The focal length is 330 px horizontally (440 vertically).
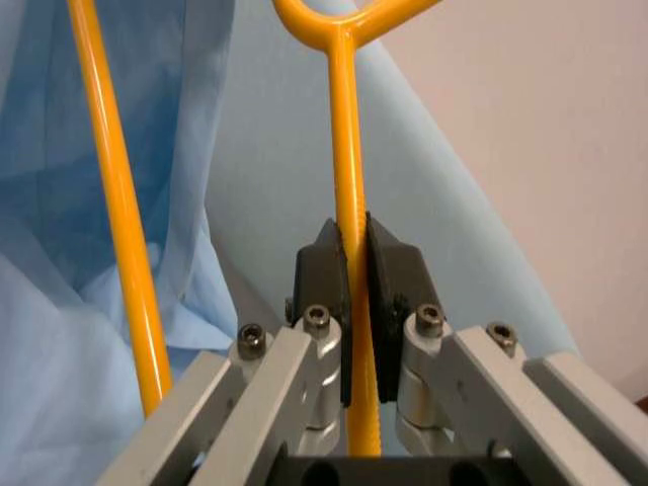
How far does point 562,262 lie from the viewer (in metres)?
0.536

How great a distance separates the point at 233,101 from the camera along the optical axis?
0.572 metres

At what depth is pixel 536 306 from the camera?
54.3 cm

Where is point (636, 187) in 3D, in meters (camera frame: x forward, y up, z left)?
(0.494, 0.066, -0.480)

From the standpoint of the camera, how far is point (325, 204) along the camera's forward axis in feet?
1.847

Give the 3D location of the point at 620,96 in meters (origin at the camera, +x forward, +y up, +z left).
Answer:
(0.476, 0.164, -0.439)

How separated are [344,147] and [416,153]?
42.7 cm

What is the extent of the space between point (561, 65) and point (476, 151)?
0.475 feet

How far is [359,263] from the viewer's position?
12.4 centimetres

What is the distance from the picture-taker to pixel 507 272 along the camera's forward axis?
54.0 cm

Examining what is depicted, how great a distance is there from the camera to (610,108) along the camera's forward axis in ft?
1.579

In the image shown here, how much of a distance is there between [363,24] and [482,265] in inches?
18.46

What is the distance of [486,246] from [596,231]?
17.0cm

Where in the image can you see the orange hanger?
[344, 133]

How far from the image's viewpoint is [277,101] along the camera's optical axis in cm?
55.2
